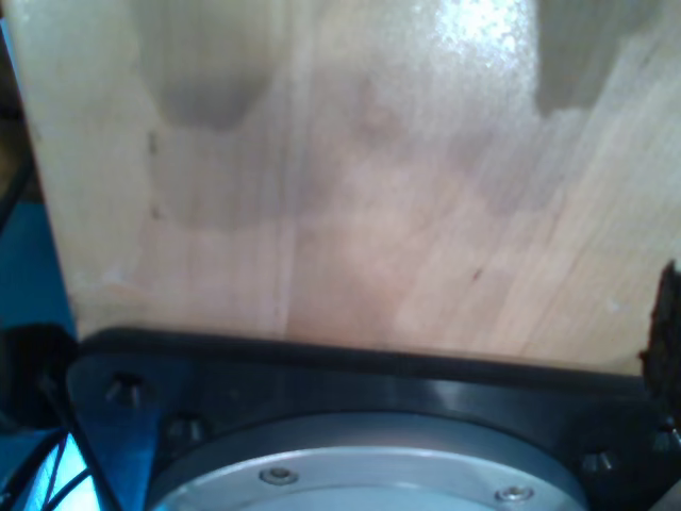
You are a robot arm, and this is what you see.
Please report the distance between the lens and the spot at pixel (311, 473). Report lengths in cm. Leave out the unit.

14.2

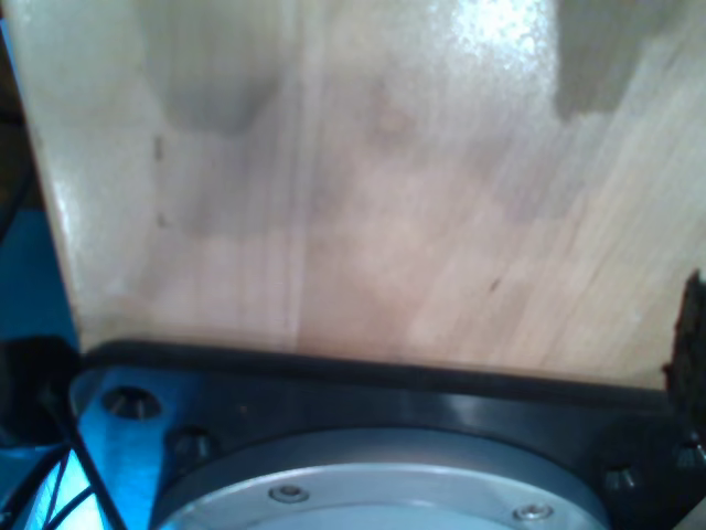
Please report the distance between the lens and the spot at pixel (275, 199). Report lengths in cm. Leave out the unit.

11.2

